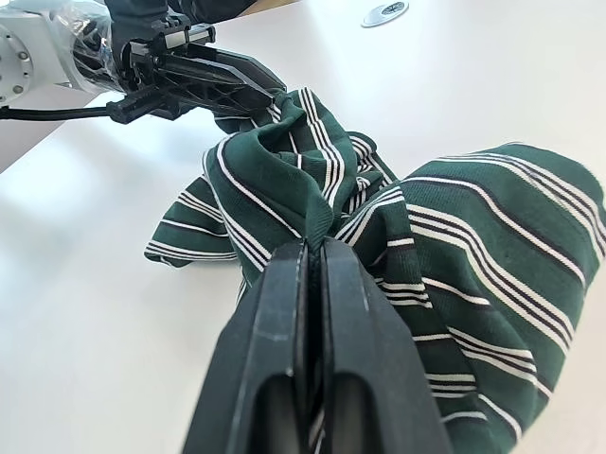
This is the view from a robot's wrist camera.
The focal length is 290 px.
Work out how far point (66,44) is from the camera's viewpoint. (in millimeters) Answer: 196 millimeters
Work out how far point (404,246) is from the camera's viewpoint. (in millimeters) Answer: 95 millimeters
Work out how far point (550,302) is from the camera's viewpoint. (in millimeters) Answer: 95 millimeters
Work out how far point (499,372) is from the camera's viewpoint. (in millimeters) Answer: 87 millimeters
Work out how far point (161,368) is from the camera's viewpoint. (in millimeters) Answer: 177 millimeters
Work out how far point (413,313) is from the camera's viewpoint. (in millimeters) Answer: 95 millimeters
